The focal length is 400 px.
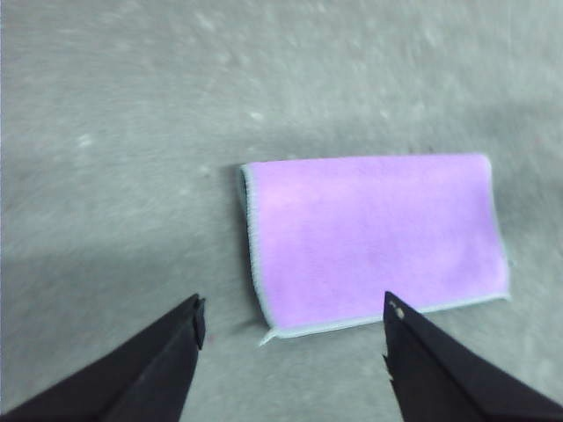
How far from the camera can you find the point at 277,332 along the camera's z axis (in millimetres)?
253

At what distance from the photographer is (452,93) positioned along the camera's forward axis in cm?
43.0

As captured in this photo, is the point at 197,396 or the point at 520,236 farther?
the point at 520,236

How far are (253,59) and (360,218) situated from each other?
16.4 centimetres

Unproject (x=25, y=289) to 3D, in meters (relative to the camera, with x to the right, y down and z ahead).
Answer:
(-0.151, 0.045, 0.226)

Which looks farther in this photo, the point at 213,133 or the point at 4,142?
the point at 213,133

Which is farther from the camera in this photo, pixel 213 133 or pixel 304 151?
pixel 304 151

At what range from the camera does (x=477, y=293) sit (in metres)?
0.340

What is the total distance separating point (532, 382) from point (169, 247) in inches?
12.49

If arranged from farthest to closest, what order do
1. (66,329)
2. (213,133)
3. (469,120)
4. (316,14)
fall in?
(469,120)
(316,14)
(213,133)
(66,329)

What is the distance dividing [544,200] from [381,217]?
22.4cm

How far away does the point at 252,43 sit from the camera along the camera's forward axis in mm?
349

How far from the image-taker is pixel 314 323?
0.888 feet

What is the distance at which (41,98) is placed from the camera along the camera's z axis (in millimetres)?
266

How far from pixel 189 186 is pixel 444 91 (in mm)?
295

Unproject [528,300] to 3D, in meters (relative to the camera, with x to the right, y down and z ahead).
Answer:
(0.216, 0.083, 0.369)

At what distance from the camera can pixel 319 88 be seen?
36.1 cm

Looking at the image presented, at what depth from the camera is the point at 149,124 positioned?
288 millimetres

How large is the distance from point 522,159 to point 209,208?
1.143ft

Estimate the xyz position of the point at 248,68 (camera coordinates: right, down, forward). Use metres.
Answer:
(-0.037, -0.120, 0.338)

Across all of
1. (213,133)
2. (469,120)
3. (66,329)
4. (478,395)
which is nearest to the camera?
(478,395)

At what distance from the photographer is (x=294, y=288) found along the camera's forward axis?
27.3cm

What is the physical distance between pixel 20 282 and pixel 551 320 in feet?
1.387
